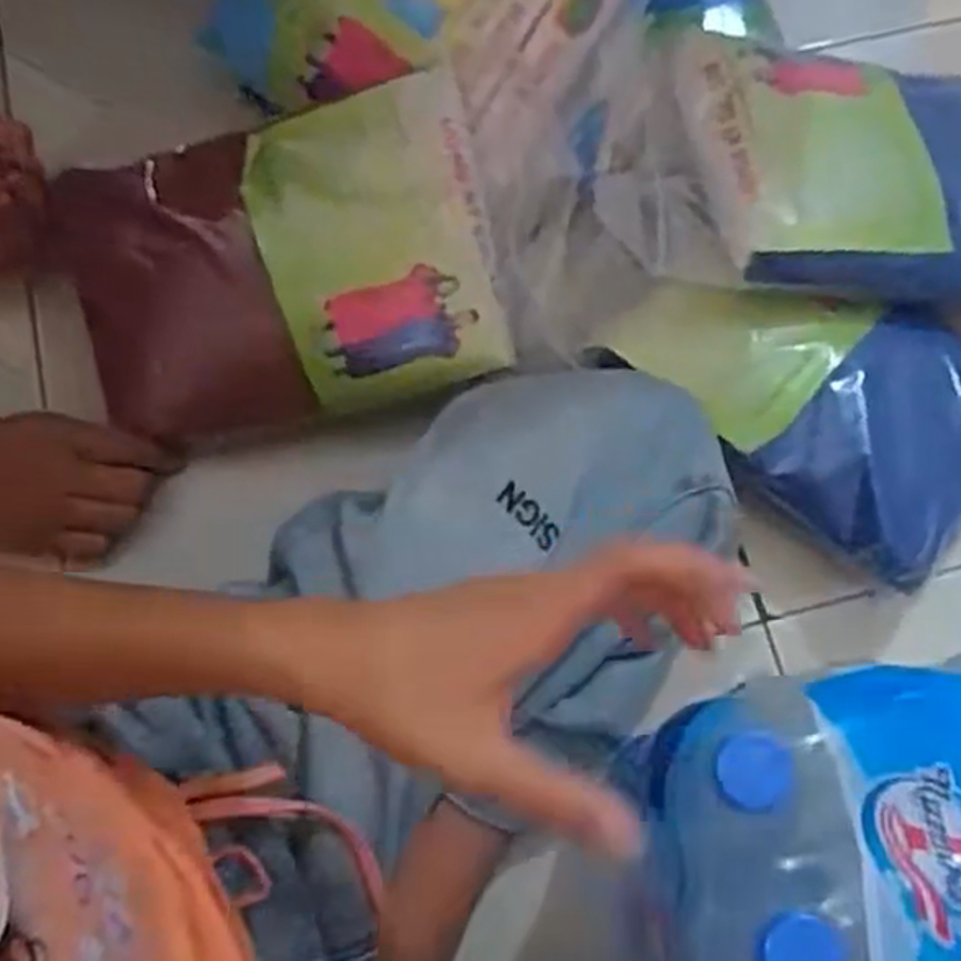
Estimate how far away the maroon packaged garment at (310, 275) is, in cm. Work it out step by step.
Opposite edges: (87, 328), (483, 217)
Real span ≈ 24.2 cm
Span in pixels = √((483 - 87)² + (328 - 217)²) = 411 px
Focal length ≈ 1020 px
Depth = focal length × real span / span in pixels = 1020 × 24.2 / 411 = 60.1 cm
